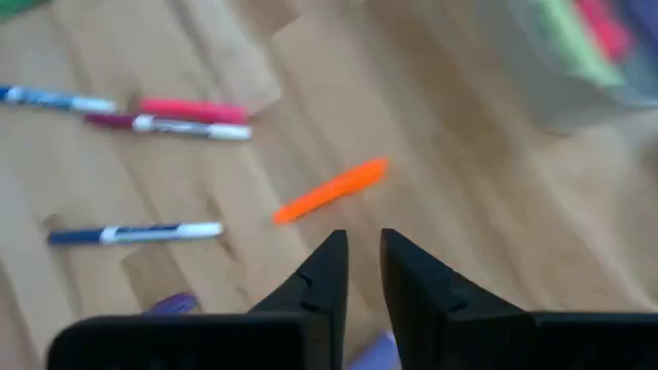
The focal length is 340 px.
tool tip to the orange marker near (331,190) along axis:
124 mm.
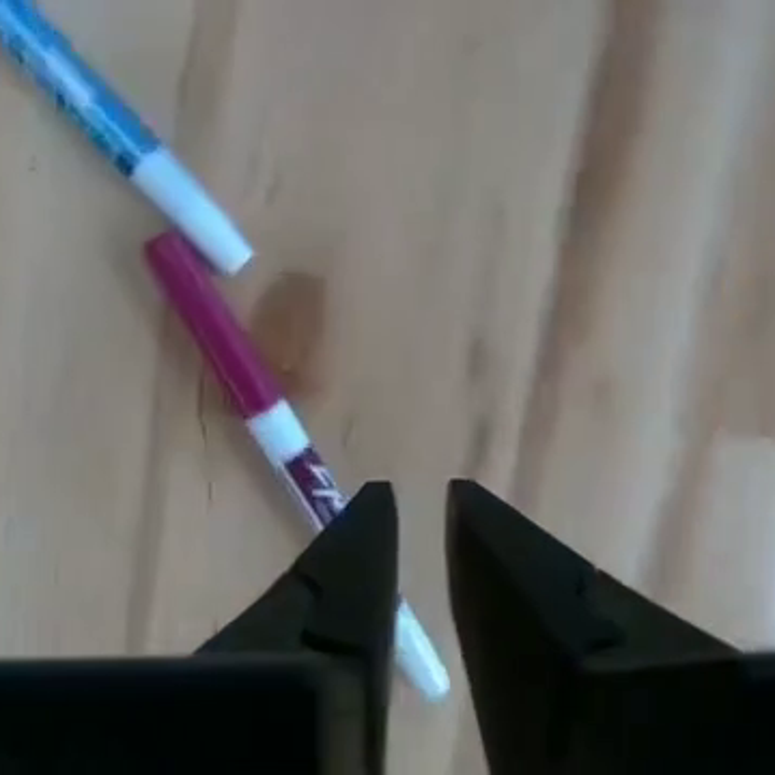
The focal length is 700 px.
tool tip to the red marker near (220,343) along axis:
60 mm.
